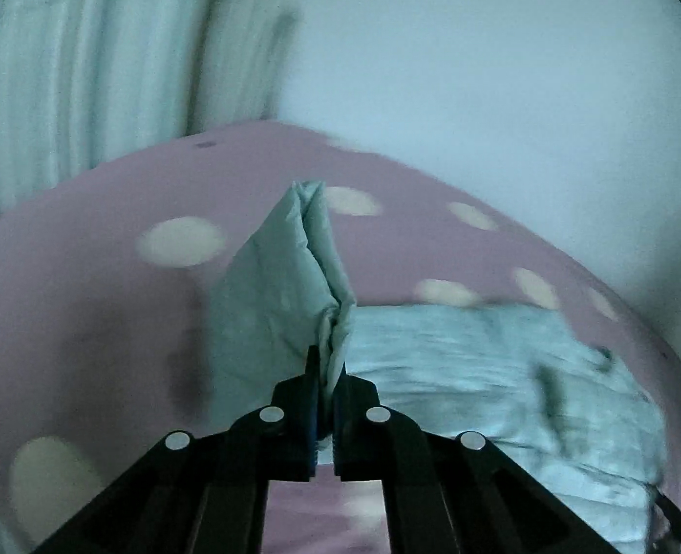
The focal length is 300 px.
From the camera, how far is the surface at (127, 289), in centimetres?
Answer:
That's 26.6 cm.
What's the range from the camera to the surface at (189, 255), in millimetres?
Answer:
328 mm.
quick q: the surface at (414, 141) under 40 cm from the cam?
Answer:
No.
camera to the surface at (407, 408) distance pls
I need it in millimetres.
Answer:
That's 228 mm.
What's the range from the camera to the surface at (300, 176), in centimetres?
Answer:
That's 55.0 cm.
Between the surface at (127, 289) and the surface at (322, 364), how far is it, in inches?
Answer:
I get 10.9 in.
